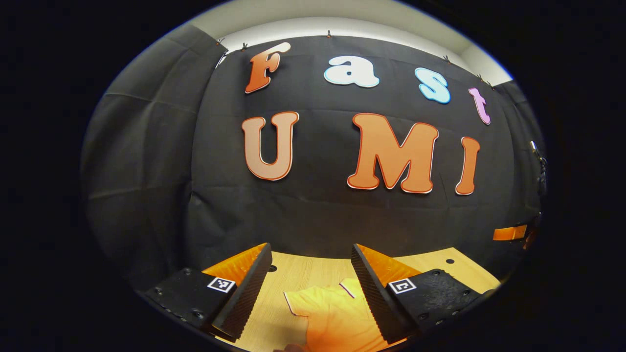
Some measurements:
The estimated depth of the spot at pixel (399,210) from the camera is 566 mm.
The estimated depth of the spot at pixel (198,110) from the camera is 571 mm.
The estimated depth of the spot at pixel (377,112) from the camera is 507 mm.
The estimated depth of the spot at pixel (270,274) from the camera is 487 mm.
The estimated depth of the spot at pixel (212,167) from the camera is 610 mm.
